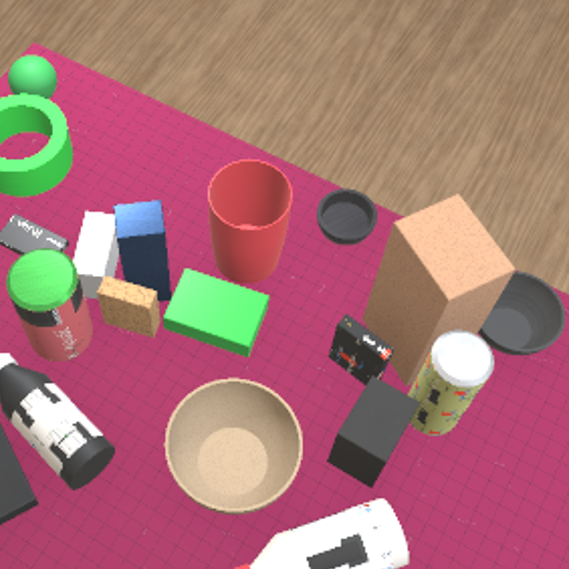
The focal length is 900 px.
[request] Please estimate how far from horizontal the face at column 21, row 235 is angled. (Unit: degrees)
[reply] 0
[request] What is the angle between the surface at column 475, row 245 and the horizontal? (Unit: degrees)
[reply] 0
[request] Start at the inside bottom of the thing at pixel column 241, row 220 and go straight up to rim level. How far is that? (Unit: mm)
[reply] 111
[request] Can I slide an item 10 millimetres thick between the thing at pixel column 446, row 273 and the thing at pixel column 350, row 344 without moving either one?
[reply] Yes.
